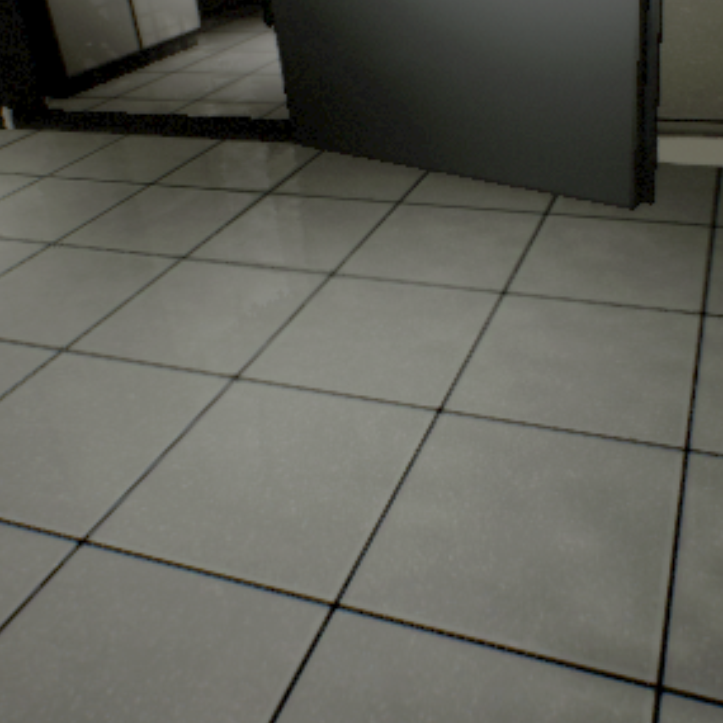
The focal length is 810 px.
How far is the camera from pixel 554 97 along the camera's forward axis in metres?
2.31

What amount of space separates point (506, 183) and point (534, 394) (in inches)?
42.7

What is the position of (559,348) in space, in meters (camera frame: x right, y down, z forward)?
(0.47, -0.04, 1.86)

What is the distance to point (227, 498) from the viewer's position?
162 centimetres

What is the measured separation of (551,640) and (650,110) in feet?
5.12

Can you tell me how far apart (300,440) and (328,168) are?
60.9 inches

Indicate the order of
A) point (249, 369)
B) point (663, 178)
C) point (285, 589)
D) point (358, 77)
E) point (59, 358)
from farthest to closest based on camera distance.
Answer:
point (358, 77) > point (663, 178) > point (59, 358) > point (249, 369) > point (285, 589)

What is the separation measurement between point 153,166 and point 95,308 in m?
1.12

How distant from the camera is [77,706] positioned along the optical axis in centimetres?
131

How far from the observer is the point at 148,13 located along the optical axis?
4613 mm

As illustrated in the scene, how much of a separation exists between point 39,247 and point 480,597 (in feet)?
6.44

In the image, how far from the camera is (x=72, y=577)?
59.8 inches

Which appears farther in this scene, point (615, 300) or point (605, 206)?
point (605, 206)

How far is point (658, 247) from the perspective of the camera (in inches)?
86.3

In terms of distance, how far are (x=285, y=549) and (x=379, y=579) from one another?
184 mm

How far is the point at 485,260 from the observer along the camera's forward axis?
2257mm

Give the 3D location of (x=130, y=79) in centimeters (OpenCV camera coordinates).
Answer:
(-127, -160, 450)

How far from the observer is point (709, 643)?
4.00ft

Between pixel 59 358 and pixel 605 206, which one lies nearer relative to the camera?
pixel 59 358

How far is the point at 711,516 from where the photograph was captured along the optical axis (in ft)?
4.60

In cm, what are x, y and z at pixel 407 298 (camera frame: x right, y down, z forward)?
(13, -18, 214)

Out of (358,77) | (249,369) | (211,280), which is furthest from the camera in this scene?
(358,77)

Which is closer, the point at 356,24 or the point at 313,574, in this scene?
the point at 313,574
